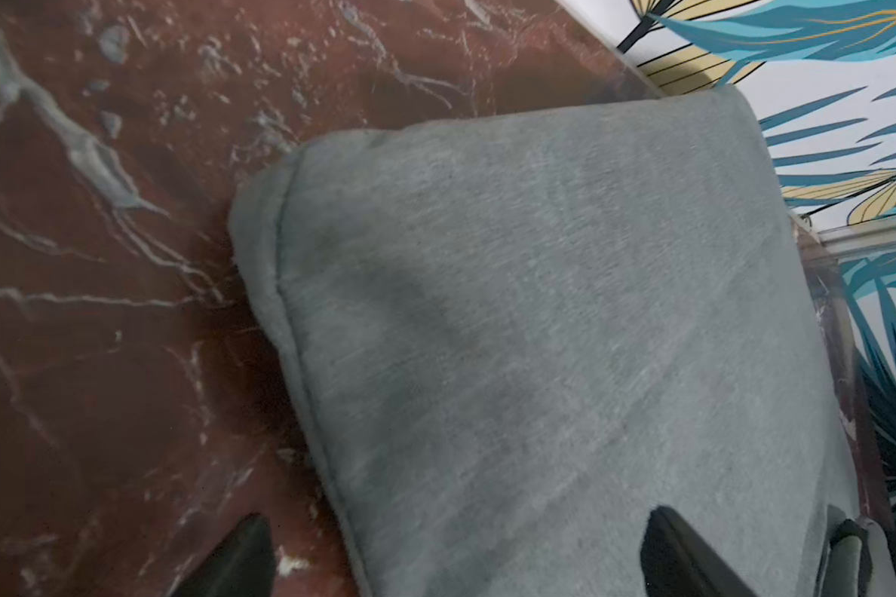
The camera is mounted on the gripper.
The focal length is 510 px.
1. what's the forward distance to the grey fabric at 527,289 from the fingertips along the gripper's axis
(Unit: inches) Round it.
2 inches in the pointing direction.
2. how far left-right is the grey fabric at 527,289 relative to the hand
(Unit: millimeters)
Something like 19 millimeters right.
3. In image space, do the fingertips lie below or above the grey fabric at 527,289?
The fingertips appear below the grey fabric at 527,289 in the picture.
